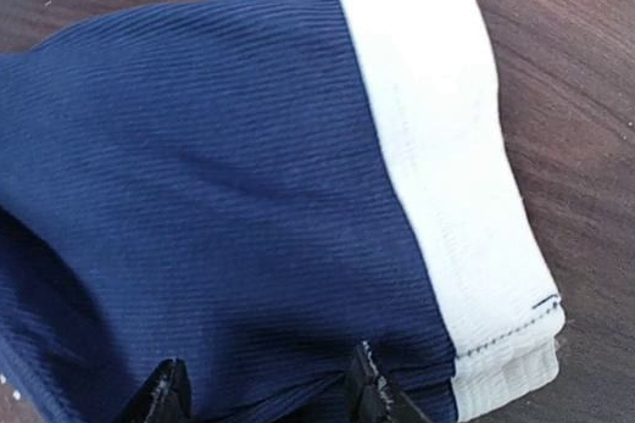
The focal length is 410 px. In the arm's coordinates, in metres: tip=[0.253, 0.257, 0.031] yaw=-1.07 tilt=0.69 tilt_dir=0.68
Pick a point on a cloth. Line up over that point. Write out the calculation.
Cloth: at (246, 185)
Where the gripper would land: (274, 369)
Offset right in the image ≈ -0.005 m
Offset up in the image ≈ 0.051 m
Image right, in the arm's axes = (cos(yaw), sin(yaw)) = (cos(-1.07), sin(-1.07)) = (0.480, -0.877)
Image up, in the arm's axes = (-sin(yaw), cos(yaw)) = (0.877, 0.480)
Move = offset right × image right + offset up × image up = -0.005 × (0.480, -0.877) + 0.051 × (0.877, 0.480) = (0.042, 0.029) m
Goal = tip + move = (0.253, 0.257) + (0.042, 0.029) = (0.295, 0.286) m
Distance to move = √(0.042² + 0.029²) = 0.051 m
Lined up before moving (within 0.02 m)? 0.051 ≥ 0.02, so no
